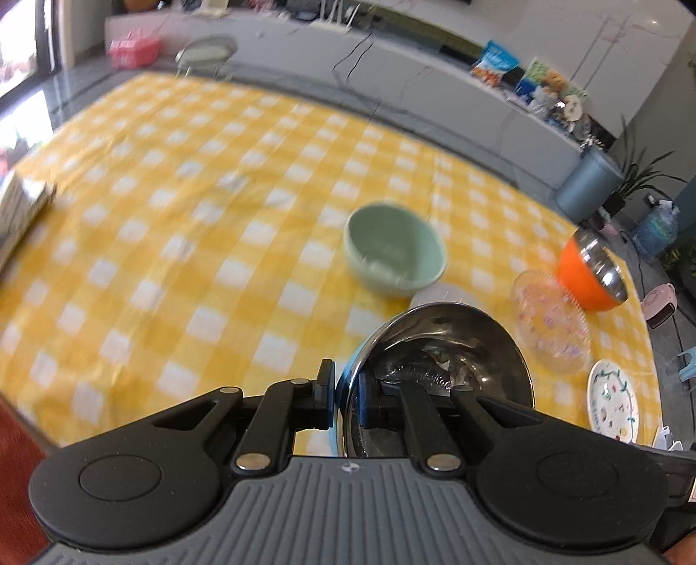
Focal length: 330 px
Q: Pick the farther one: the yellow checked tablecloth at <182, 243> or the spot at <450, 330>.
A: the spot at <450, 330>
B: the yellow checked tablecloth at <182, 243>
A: B
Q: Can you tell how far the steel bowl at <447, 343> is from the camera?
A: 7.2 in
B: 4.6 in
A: A
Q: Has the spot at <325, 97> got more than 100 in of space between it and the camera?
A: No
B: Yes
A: A
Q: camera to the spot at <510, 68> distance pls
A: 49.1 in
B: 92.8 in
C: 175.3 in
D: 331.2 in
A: A
